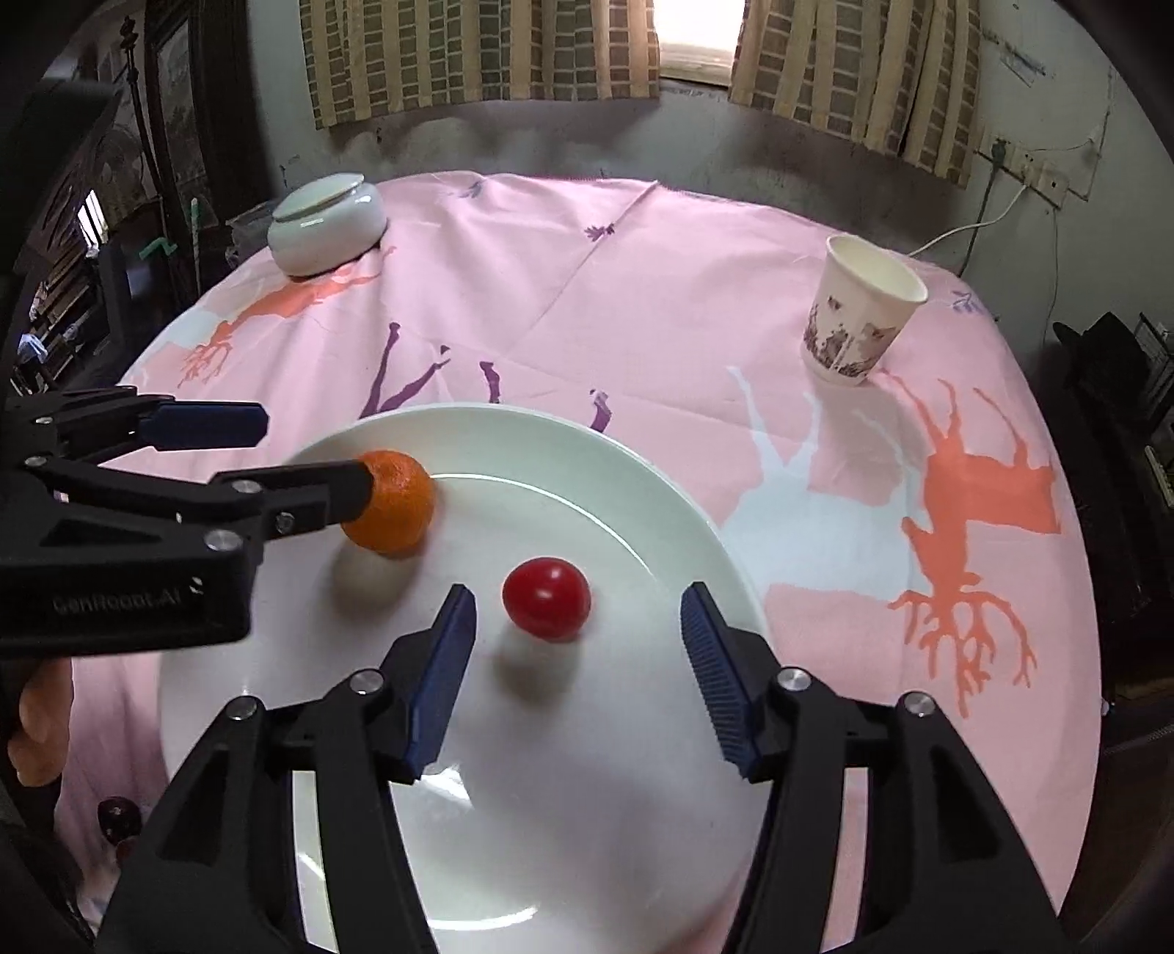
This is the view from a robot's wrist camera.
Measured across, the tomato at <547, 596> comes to 32 millimetres.
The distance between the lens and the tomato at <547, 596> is 152 millimetres.
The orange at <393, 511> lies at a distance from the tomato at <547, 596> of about 70 millimetres.
